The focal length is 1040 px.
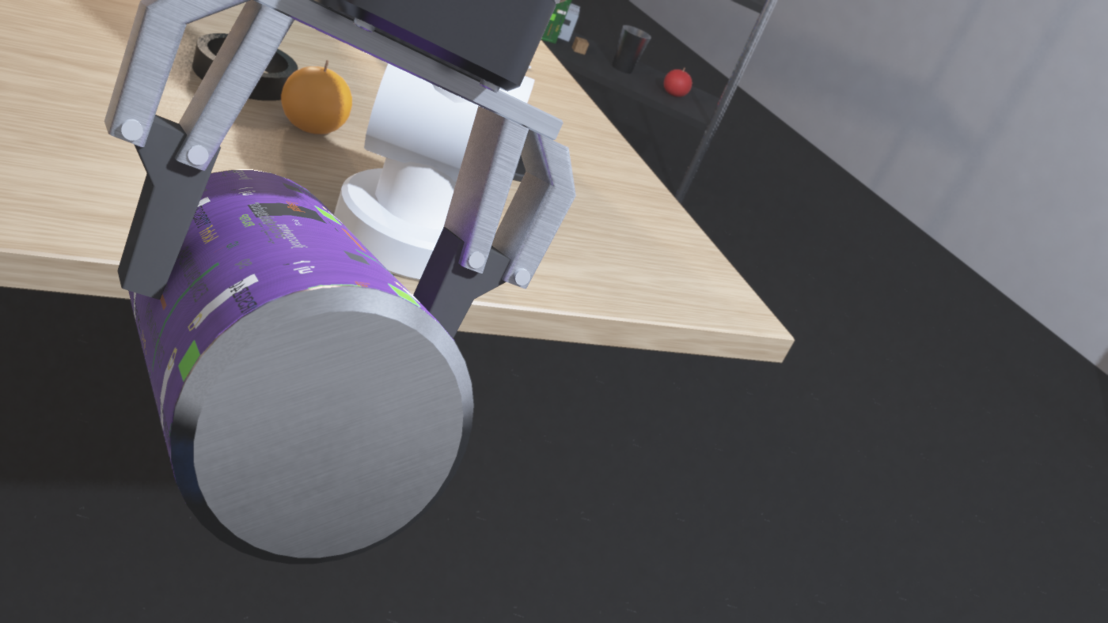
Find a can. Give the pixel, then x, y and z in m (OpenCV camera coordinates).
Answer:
(298, 379), at (-0.053, 0.014, 0.215)

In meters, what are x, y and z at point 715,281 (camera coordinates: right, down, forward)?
(0.155, -0.029, 1.005)

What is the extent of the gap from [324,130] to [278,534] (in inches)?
30.10

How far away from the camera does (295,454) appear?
0.724 feet

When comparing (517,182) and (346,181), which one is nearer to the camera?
(346,181)

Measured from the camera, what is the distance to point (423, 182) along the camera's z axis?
0.787 m

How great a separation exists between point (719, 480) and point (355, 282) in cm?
167.8

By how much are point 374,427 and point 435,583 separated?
4.008ft

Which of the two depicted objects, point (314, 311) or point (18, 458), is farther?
point (18, 458)

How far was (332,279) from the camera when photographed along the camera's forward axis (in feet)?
0.723

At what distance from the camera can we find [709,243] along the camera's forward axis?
1080 mm

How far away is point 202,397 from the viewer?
208mm

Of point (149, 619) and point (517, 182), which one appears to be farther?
point (149, 619)

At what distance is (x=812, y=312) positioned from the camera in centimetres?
259.7

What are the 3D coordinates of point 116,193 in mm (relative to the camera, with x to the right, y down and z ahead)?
(-317, -86, 757)

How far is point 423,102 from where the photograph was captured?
2.457 feet

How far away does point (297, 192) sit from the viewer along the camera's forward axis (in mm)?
301

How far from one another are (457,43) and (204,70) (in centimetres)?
80.2
